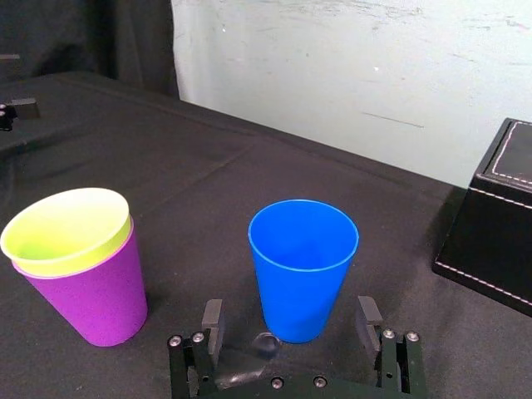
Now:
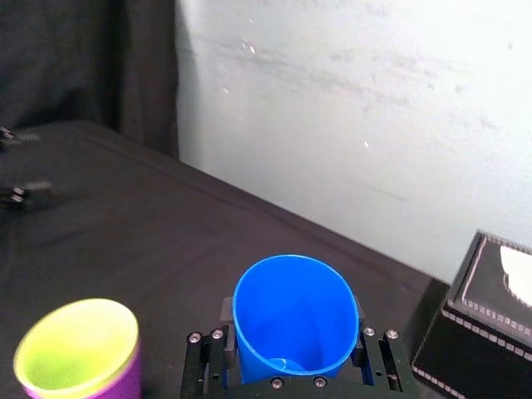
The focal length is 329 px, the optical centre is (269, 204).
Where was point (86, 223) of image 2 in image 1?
[85, 156]
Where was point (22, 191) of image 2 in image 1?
[4, 106]
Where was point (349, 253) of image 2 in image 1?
[362, 168]
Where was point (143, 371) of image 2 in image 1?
[149, 278]
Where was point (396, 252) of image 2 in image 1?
hidden
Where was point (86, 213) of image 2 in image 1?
[84, 148]
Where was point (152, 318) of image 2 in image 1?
[157, 233]
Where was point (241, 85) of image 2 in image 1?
[239, 20]
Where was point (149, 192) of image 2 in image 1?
[148, 127]
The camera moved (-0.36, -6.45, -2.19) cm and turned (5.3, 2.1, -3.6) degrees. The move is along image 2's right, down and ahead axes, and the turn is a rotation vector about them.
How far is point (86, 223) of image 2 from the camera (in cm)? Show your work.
In image 1: (85, 156)
Lens distortion: small
Without the rotation = (85, 156) rotated by (-5.3, -2.1, 3.6) degrees = (73, 174)
Shift in y = 174 - 223 = -49 px
Pixels from centre = 174 - 204 = -30 px
Depth = (focal length · move down - pixels from centre · move ahead) / shift = (329 · (-6.45) - (-30) · (-2.19)) / (-49) = (-2122.05 - 65.7) / (-49) = -2187.75 / (-49) = 44.6 cm
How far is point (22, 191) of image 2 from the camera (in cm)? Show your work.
In image 1: (4, 106)
Lens distortion: small
Without the rotation = (4, 106) rotated by (-5.3, -2.1, 3.6) degrees = (-3, 119)
Shift in y = 119 - 191 = -72 px
Pixels from centre = 119 - 204 = -85 px
Depth = (focal length · move down - pixels from centre · move ahead) / shift = (329 · (-6.45) - (-85) · (-2.19)) / (-72) = (-2122.05 - 186.15) / (-72) = -2308.2 / (-72) = 32.1 cm
